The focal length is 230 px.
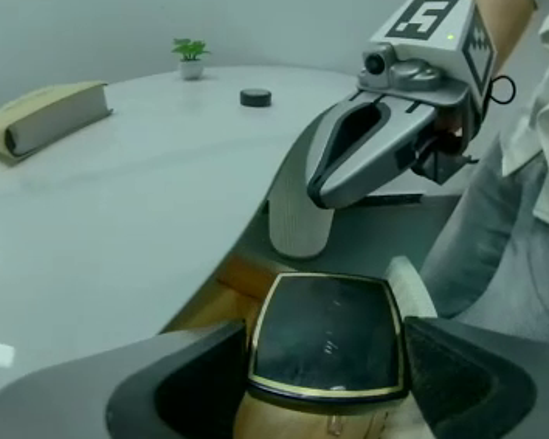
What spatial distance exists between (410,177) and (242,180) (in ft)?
4.191

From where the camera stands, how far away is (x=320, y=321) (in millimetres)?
103

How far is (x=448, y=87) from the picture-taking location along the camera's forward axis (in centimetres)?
11.7

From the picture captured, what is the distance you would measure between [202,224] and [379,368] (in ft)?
0.396

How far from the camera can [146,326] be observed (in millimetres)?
95

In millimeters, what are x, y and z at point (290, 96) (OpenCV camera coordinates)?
(24, -227, 400)

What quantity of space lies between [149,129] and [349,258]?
1018mm

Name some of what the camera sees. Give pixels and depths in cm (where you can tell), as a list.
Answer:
- white rounded post [293, 225]: 97.3 cm
- open wooden drawer [270, 438]

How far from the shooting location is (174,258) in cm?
12.6

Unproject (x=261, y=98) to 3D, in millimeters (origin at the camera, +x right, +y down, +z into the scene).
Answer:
(-25, -180, 327)

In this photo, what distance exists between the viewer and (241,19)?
2.304 ft

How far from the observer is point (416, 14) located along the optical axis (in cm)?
12.2

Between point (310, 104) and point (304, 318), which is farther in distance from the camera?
point (310, 104)

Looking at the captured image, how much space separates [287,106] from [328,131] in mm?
200

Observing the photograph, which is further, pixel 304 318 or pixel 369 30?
pixel 369 30

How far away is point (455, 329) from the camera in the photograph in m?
0.064

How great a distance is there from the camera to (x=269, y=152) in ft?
0.711

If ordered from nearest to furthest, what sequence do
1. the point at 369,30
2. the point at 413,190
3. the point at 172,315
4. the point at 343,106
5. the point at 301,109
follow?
the point at 172,315, the point at 343,106, the point at 301,109, the point at 369,30, the point at 413,190
